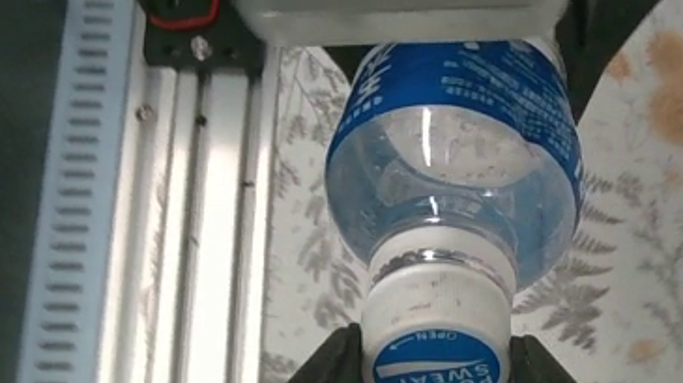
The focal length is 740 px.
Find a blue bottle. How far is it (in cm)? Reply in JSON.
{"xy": [453, 154], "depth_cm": 16.0}
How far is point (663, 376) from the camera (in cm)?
42.9
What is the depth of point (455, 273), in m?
0.140
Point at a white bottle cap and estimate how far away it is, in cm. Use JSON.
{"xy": [436, 312], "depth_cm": 13.4}
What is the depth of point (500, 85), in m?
0.165
